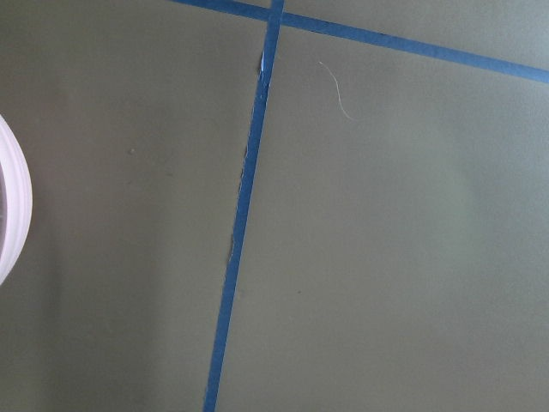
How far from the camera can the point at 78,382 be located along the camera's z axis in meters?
0.330

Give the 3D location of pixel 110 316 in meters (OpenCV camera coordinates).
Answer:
(-0.137, 0.092, 0.328)

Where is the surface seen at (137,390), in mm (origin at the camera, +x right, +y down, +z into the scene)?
(-117, 157, 336)

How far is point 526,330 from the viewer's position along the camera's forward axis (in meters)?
0.368

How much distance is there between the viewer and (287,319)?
0.344 meters

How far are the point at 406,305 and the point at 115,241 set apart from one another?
10.07 inches

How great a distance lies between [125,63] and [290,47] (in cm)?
13.0

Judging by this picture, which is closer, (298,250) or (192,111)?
(192,111)

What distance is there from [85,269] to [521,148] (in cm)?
38.6

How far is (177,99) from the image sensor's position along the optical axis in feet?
1.036

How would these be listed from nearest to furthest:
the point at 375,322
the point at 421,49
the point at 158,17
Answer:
the point at 158,17
the point at 421,49
the point at 375,322

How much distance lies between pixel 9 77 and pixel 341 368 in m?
0.361

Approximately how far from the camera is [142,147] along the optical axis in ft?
1.040

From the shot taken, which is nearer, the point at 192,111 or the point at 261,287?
the point at 192,111

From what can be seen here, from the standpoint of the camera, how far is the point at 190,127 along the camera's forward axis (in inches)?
12.57

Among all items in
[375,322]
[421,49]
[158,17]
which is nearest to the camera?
[158,17]

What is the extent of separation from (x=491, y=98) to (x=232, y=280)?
27.2 cm

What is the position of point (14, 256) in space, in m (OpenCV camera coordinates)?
(-0.160, 0.032, 0.242)

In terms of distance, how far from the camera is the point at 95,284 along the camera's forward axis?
0.324 meters

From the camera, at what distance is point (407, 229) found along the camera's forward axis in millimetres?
347

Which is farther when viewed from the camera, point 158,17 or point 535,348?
point 535,348

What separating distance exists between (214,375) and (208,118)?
0.218m

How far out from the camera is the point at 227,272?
1.098ft
